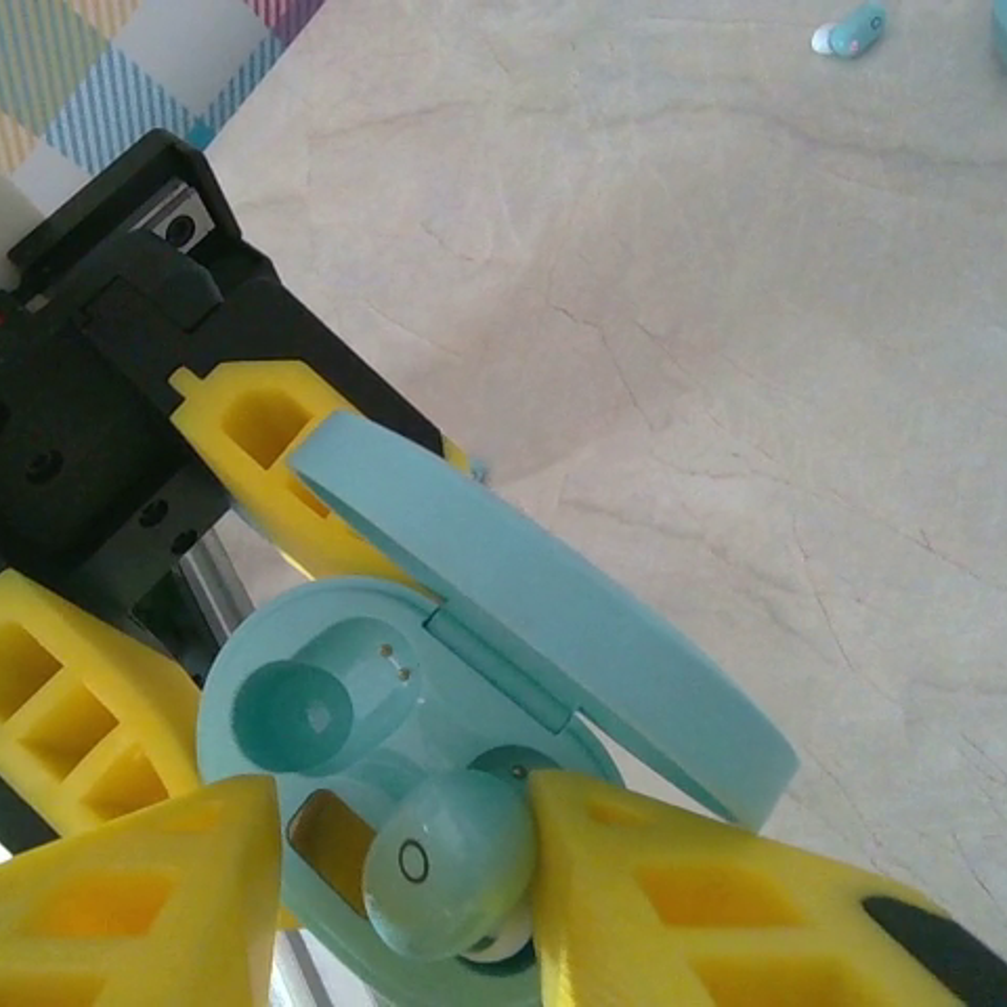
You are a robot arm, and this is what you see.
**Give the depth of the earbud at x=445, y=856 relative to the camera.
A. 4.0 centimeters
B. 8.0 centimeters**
B

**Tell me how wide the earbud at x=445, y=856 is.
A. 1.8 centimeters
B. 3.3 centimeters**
A

